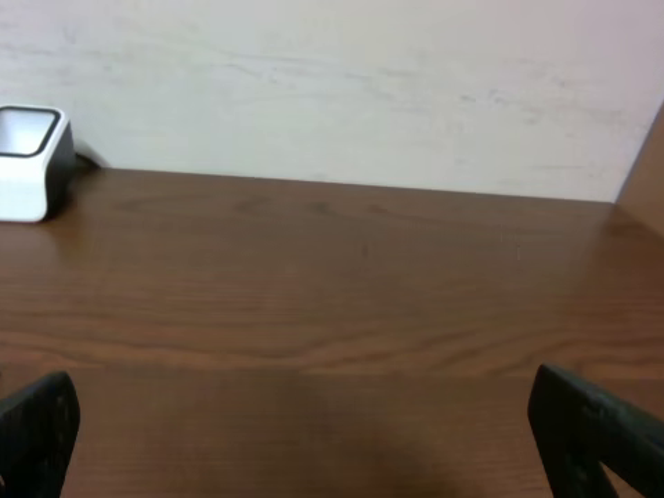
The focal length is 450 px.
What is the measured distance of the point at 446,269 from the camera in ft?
1.578

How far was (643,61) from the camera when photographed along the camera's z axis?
0.618 m

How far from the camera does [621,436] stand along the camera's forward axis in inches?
2.95

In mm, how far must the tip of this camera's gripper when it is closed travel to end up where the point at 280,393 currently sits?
221

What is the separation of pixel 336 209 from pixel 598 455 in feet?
1.619

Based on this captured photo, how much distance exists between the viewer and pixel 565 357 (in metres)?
0.387

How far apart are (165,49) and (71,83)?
0.124 meters

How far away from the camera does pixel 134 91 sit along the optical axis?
21.05 inches

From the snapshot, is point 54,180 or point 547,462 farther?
point 54,180

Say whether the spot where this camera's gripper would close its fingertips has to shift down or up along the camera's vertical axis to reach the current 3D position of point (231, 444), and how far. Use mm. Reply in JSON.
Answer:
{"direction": "down", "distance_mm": 83}

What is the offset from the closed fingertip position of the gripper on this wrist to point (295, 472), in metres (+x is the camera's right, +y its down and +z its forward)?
(-0.013, 0.095, 0.163)

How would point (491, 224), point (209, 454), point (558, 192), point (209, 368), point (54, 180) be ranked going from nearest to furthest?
1. point (209, 454)
2. point (209, 368)
3. point (54, 180)
4. point (491, 224)
5. point (558, 192)

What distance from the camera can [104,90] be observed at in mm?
528

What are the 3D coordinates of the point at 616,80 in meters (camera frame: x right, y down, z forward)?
(0.376, -0.224, 0.625)

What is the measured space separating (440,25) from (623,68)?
0.260m

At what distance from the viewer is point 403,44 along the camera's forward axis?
558 millimetres

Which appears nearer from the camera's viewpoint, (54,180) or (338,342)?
(338,342)

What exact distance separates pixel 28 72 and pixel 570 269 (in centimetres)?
67.1

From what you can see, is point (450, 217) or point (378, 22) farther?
point (450, 217)

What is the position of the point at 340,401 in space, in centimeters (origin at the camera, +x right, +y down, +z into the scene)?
(0.5, 10.4, 30.7)

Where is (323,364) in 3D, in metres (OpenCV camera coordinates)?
(-0.008, 0.086, 0.334)

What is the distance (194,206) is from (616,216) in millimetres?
594

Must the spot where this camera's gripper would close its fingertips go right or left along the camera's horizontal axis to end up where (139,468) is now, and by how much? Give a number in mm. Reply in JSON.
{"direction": "left", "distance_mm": 100}

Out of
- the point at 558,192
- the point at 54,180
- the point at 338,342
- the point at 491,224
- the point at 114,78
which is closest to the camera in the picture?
the point at 338,342

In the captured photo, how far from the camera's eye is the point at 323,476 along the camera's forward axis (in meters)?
0.258

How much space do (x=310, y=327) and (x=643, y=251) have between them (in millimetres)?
467

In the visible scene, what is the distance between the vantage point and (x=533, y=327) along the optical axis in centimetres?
41.6
